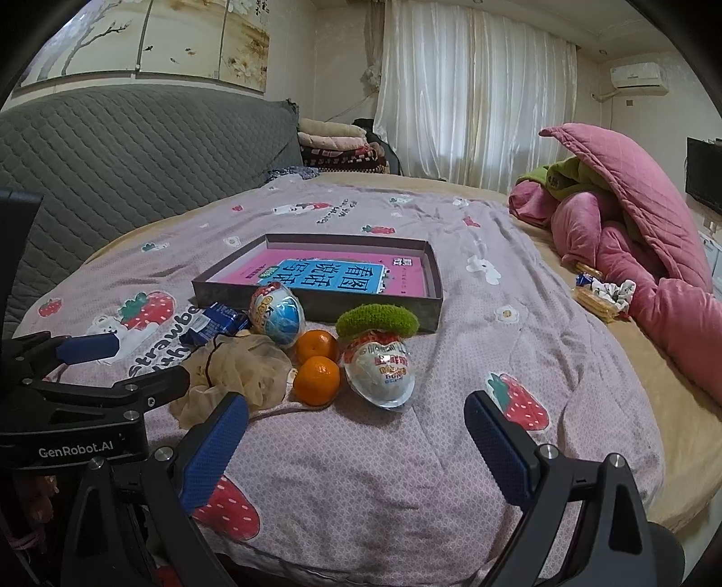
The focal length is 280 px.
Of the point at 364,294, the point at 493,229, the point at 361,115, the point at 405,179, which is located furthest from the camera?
the point at 361,115

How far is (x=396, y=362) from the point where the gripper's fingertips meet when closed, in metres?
0.068

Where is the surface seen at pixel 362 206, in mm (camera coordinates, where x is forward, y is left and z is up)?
(770, -12, 321)

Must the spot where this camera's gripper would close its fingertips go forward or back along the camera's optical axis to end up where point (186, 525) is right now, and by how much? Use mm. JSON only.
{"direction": "back", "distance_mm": 90}

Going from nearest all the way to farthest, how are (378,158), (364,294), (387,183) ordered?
(364,294), (387,183), (378,158)

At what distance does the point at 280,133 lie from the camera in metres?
1.446

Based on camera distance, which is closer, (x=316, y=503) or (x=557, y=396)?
(x=316, y=503)

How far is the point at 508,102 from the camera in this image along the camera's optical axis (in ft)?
6.119

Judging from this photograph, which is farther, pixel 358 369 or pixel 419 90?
pixel 419 90

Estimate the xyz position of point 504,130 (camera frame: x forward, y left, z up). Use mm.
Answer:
(2054, -1487, 1890)

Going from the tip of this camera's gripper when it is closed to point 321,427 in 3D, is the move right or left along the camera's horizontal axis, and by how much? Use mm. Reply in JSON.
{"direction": "left", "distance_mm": 28}

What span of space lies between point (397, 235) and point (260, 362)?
0.464m

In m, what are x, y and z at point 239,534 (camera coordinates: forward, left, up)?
(0.121, 0.075, -0.137)

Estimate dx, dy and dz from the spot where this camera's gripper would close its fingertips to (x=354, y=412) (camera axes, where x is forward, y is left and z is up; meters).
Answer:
(0.074, 0.005, -0.037)

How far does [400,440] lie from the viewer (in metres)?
0.179

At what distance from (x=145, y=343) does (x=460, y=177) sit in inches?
116.84

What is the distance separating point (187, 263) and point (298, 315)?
0.338 meters

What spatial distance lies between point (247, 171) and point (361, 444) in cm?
143.3

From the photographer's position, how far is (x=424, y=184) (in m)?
1.332

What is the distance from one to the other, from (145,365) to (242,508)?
7.18 inches

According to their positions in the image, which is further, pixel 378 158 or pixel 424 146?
pixel 424 146

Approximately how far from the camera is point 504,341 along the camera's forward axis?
0.276 meters

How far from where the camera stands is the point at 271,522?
131 millimetres

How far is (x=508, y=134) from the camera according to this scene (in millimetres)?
2072

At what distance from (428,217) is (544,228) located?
1.554ft

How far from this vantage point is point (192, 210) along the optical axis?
0.835 m

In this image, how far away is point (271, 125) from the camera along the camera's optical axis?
1.338 m
